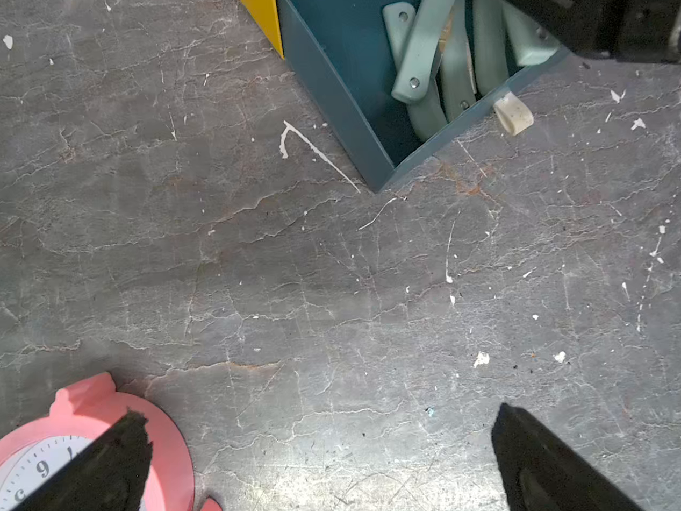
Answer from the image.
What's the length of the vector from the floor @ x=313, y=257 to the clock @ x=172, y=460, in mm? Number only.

132

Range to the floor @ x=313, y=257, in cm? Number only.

23.7

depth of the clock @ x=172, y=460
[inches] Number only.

7.9

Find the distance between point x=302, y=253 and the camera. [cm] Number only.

23.6

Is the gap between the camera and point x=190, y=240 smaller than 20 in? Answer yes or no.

Yes

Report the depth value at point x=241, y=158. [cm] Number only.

23.9

